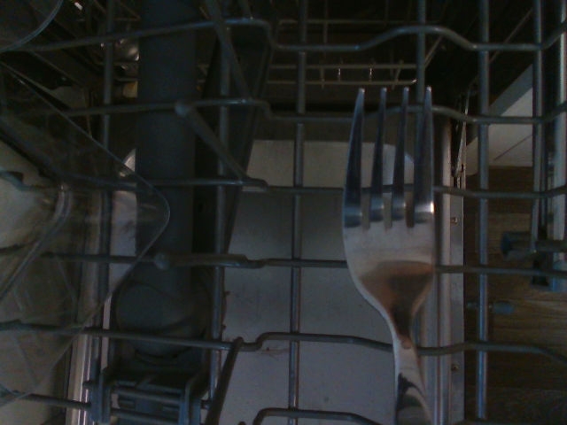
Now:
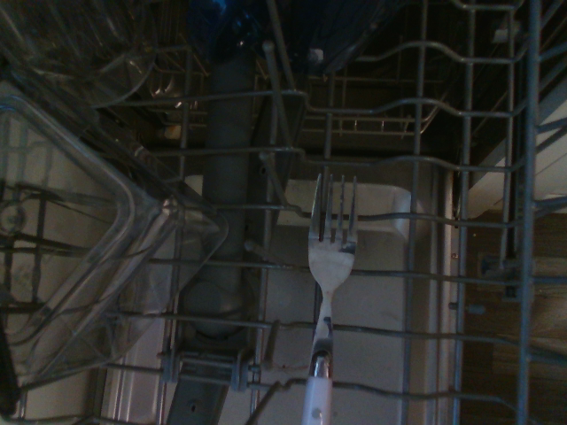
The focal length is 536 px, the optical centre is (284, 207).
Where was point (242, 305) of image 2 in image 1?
[193, 314]
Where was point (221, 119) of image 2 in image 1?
[154, 61]
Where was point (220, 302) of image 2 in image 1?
[162, 313]
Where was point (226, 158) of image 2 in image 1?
[164, 117]
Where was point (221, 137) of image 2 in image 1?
[155, 87]
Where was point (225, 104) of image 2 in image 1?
[159, 41]
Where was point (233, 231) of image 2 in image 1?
[177, 216]
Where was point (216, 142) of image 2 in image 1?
[149, 94]
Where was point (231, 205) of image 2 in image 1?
[172, 181]
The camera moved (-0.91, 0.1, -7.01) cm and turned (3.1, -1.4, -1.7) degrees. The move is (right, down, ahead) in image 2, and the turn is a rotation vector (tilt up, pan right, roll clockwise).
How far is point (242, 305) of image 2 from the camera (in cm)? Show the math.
Match in image 1: (193, 314)
Lens distortion: small
Without the rotation = (193, 314) rotated by (-3.1, 1.4, 1.7) degrees = (202, 341)
Parallax in x = 202 - 242 = -40 px
Pixels from centre = 202 - 284 = -82 px
Depth = (focal length * move right - pixels from centre * move ahead) / parallax = (536 * (-0.91) - (-82) * (-7.01)) / (-40) = (-487.76 - 574.82) / (-40) = -1062.58 / (-40) = 26.6 cm
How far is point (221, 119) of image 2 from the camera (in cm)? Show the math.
Match in image 1: (154, 61)
Lens distortion: small
Without the rotation = (154, 61) rotated by (-3.1, 1.4, 1.7) degrees = (173, 89)
Parallax in x = 173 - 221 = -48 px
Pixels from centre = 173 - 284 = -111 px
Depth = (focal length * move right - pixels from centre * move ahead) / parallax = (536 * (-0.91) - (-111) * (-7.01)) / (-48) = (-487.76 - 778.11) / (-48) = -1265.87 / (-48) = 26.4 cm
